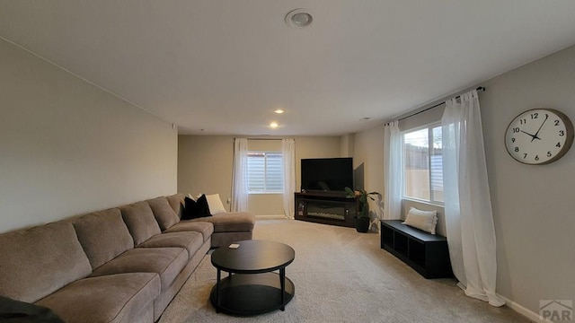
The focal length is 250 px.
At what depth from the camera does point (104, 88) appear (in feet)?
9.51

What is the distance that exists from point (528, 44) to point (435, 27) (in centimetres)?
90

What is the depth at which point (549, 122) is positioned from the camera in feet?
6.82

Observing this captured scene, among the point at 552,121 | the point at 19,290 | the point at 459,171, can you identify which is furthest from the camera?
the point at 459,171

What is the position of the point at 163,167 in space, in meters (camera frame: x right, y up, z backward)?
(-2.31, -0.11, -4.68)

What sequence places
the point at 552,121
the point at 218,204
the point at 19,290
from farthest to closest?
the point at 218,204
the point at 552,121
the point at 19,290

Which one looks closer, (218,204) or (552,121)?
(552,121)

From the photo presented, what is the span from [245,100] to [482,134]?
2.76 metres

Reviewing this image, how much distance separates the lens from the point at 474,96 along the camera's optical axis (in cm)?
272

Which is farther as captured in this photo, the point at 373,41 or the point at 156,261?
the point at 156,261

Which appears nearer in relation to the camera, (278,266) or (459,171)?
(278,266)

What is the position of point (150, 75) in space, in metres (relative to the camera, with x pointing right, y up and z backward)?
(-1.36, 0.85, -2.48)

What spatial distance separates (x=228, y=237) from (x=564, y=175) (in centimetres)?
396

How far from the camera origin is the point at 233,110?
12.9ft

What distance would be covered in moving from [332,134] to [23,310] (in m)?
6.18

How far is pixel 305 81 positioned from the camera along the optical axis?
8.59 ft

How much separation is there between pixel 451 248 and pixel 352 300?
1.43m

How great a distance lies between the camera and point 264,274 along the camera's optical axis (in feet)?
9.98

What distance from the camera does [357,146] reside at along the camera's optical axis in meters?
6.41

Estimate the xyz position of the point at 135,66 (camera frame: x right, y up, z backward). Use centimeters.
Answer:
(-138, 86, -227)

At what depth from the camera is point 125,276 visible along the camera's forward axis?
6.37ft

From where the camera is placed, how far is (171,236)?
10.0 feet

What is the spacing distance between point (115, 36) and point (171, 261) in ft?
6.31
